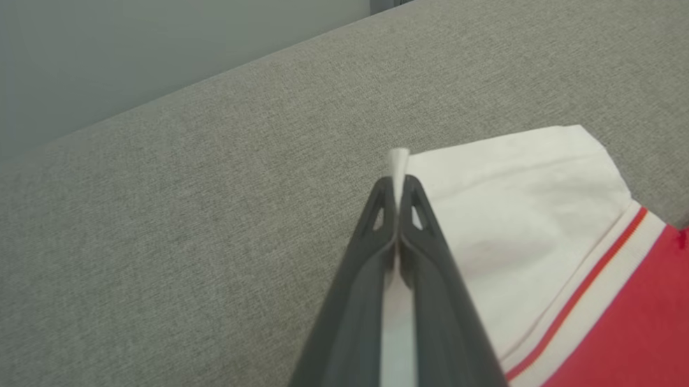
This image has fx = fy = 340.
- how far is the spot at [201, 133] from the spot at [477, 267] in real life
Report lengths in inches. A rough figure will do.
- 7 inches
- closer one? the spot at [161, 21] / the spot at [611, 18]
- the spot at [611, 18]
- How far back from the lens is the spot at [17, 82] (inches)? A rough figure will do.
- 17 inches
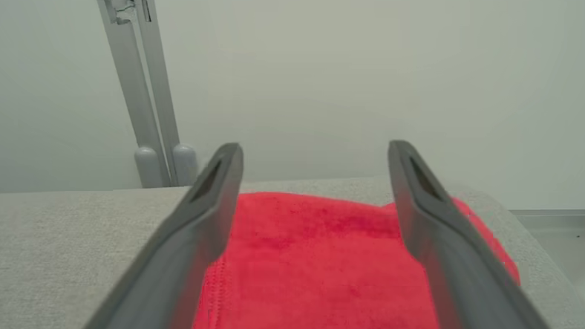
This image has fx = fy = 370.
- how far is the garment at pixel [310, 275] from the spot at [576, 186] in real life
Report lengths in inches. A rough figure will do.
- 31 inches
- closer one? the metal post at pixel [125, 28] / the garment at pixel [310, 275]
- the garment
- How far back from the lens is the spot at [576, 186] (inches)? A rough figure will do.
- 30 inches
